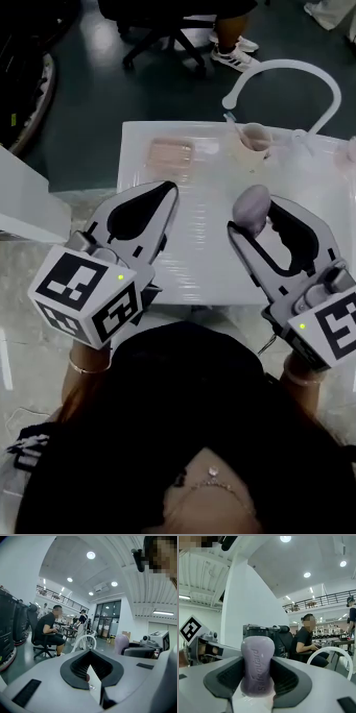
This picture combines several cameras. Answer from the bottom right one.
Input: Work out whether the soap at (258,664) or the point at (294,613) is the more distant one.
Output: The point at (294,613)
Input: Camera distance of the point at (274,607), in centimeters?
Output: 319.8 centimeters
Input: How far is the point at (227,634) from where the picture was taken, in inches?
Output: 27.0 inches
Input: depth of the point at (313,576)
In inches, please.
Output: 172.1 inches
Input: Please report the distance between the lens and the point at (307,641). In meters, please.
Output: 1.008 meters
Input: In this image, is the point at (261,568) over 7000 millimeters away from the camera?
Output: No
